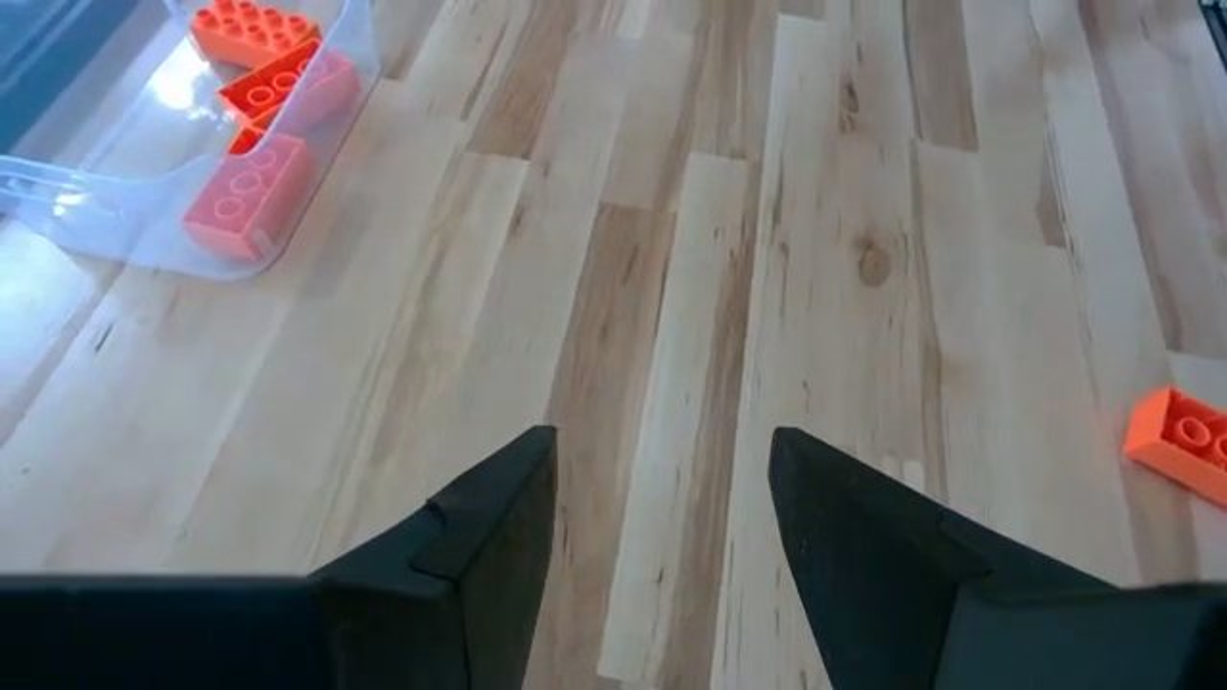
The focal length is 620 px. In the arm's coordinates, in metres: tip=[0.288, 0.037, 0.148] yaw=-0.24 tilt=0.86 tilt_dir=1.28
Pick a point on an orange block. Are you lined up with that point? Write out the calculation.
Orange block: at (236, 221)
Spot straight below the gripper: (625, 589)
Offset right in the picture ≈ -0.176 m
Offset up in the picture ≈ 0.150 m
Picture right, in the arm's axes = (cos(yaw), sin(yaw)) = (cos(-0.24), sin(-0.24)) = (0.971, -0.238)
Picture up, in the arm's axes = (-sin(yaw), cos(yaw)) = (0.238, 0.971)
Move = offset right × picture right + offset up × picture up = -0.176 × (0.971, -0.238) + 0.150 × (0.238, 0.971) = (-0.135, 0.188) m
Target = tip + move = (0.288, 0.037) + (-0.135, 0.188) = (0.153, 0.225) m
Length of the move = √((-0.135)² + 0.188²) = 0.231 m
Lined up (within 0.02 m)? 0.231 ≥ 0.02, so no
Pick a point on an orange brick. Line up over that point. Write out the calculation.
Orange brick: at (244, 31)
Spot straight below the gripper: (625, 589)
Offset right in the picture ≈ -0.214 m
Offset up in the picture ≈ 0.290 m
Picture right, in the arm's axes = (cos(yaw), sin(yaw)) = (cos(-0.24), sin(-0.24)) = (0.971, -0.238)
Picture up, in the arm's axes = (-sin(yaw), cos(yaw)) = (0.238, 0.971)
Move = offset right × picture right + offset up × picture up = -0.214 × (0.971, -0.238) + 0.290 × (0.238, 0.971) = (-0.139, 0.333) m
Target = tip + move = (0.288, 0.037) + (-0.139, 0.333) = (0.149, 0.370) m
Length of the move = √((-0.139)² + 0.333²) = 0.361 m
Already lined up (within 0.02 m)? 0.361 ≥ 0.02, so no
